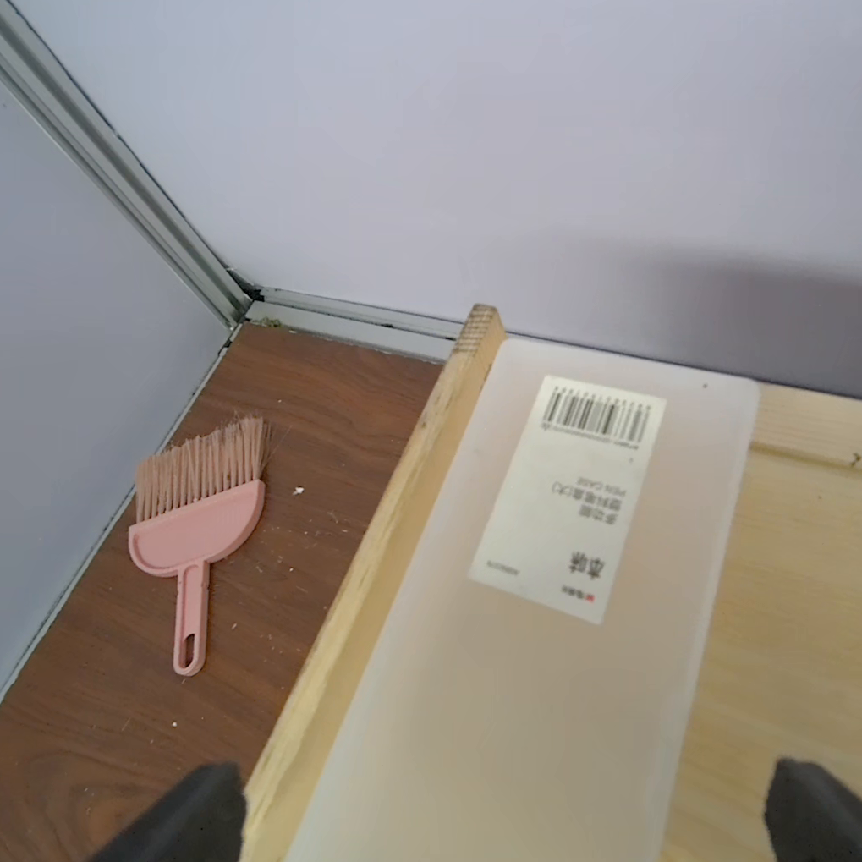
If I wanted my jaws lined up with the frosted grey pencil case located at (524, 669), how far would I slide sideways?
12 mm to the right
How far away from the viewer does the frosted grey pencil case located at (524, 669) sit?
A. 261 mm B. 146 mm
B.
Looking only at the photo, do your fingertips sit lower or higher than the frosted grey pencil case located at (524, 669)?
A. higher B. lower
B.
